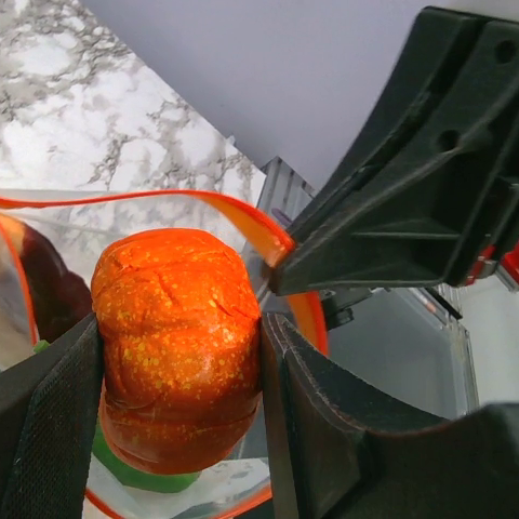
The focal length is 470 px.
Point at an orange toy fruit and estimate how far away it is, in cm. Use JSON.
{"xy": [178, 341], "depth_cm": 12.5}
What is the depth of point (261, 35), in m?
0.635
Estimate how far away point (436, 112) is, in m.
0.171
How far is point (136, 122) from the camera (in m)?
0.592
